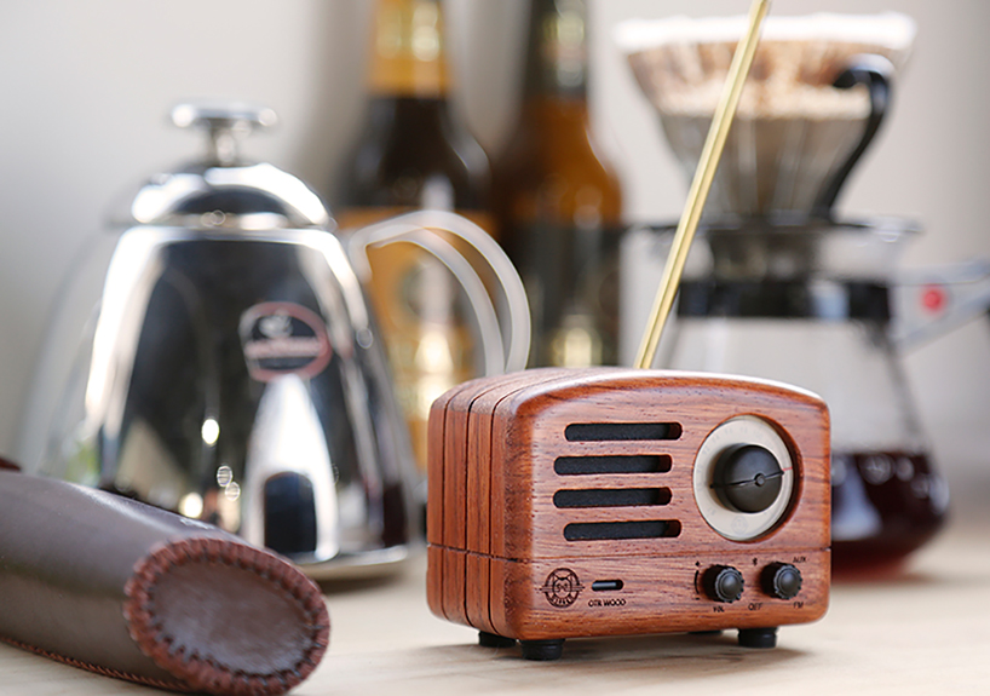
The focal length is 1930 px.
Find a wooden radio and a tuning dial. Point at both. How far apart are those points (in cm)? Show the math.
Wooden radio: pixel (627, 506), depth ≈ 60.5 cm
Tuning dial: pixel (748, 478), depth ≈ 61.3 cm
Difference across the image ≈ 4.0 cm
Depth difference = 61.3 − 60.5 = 0.8 cm
Total distance = √(difference across the image² + depth difference²) = √(4.0² + 0.8²) = 4.1 cm
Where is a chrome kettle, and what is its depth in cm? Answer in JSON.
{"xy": [230, 367], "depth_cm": 72.0}
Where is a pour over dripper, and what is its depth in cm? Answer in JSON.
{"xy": [776, 103], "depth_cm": 79.3}
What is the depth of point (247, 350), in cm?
72.3
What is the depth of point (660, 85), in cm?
82.2
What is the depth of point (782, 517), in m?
0.627
